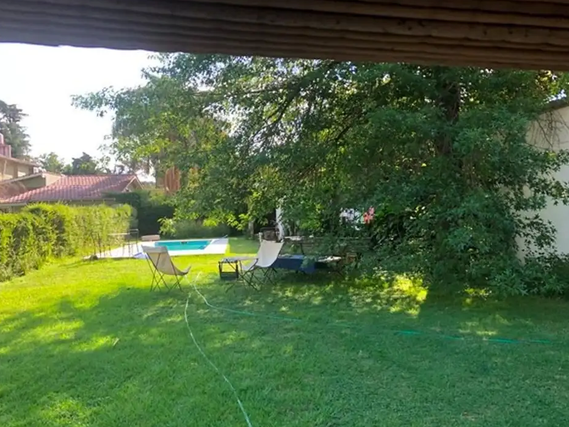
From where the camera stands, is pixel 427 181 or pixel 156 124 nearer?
pixel 427 181

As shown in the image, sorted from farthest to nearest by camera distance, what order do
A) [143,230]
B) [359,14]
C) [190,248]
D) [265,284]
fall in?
[143,230]
[190,248]
[265,284]
[359,14]

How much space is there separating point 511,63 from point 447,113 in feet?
14.8

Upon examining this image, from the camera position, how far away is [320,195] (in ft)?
24.0

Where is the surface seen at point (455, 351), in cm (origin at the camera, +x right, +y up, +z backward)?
(167, -135, -457)

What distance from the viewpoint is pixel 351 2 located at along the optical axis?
1961 millimetres

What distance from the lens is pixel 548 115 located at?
778cm

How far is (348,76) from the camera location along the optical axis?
22.5 ft

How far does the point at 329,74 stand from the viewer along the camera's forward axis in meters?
7.02

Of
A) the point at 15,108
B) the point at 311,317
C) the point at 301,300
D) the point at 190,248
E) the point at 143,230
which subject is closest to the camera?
the point at 311,317

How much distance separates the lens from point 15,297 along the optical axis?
7787 millimetres

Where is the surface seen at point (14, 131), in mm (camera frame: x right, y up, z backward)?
(-25363, 7730, -44527)

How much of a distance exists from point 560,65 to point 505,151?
346 centimetres

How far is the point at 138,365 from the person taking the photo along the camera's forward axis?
4355 mm

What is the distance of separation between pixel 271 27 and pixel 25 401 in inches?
133

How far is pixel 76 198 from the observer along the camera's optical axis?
27.0m

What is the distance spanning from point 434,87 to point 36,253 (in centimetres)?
994

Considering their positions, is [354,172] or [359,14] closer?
[359,14]

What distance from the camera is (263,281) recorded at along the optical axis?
8977 millimetres

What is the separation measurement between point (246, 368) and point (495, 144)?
13.1ft

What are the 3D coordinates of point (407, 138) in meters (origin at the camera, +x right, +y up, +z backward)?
(1.69, 1.03, -6.45)

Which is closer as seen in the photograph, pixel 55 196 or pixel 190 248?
pixel 190 248

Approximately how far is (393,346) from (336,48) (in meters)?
3.37
